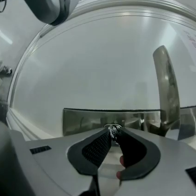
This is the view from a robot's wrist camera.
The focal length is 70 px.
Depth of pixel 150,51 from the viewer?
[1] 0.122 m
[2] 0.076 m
1
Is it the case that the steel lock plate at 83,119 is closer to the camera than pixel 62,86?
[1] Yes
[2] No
1
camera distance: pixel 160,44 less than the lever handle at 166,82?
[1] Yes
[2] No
2
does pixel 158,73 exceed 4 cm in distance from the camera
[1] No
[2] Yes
2
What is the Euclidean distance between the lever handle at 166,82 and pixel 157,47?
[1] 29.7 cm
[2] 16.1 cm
2
